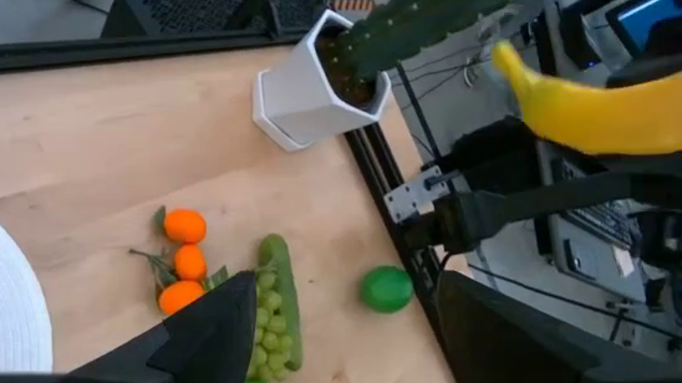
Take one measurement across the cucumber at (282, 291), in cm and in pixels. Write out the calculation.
Real span ≈ 16.1 cm
Edge pixels: (268, 235), (301, 366)
Apparent span = √((301 - 268)² + (366 - 235)²) = 135 px
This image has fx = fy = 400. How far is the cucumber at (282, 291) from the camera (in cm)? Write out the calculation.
Distance = focal length × real span / apparent span = 400 × 16.1 / 135 = 47.7 cm
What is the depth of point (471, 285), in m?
0.092
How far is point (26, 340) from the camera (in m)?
0.339
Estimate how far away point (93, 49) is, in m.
0.426
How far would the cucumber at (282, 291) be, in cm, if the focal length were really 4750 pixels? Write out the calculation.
Distance = focal length × real span / apparent span = 4750 × 16.1 / 135 = 566.5 cm
